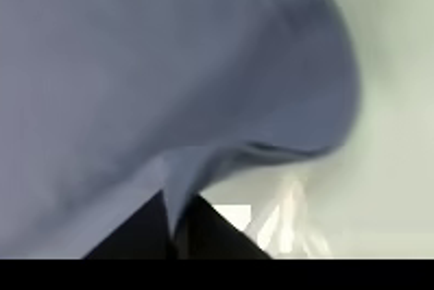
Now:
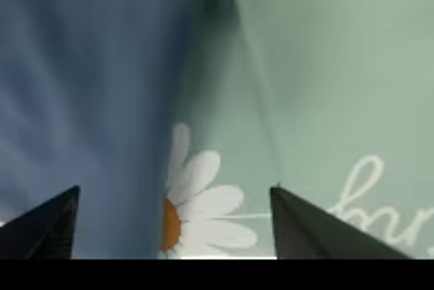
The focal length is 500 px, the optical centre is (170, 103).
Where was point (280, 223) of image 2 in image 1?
on the gripper
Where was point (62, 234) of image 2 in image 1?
on the gripper
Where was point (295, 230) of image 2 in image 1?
on the gripper
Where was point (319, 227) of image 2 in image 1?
on the gripper
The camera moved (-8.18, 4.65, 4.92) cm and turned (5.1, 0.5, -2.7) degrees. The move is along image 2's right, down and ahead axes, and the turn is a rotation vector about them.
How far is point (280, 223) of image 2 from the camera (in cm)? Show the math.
Match in image 1: it moves with the camera, so can't triangulate
Depth: about 18.3 cm
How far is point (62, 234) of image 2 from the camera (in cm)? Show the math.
Match in image 1: it moves with the camera, so can't triangulate
Depth: about 17.2 cm
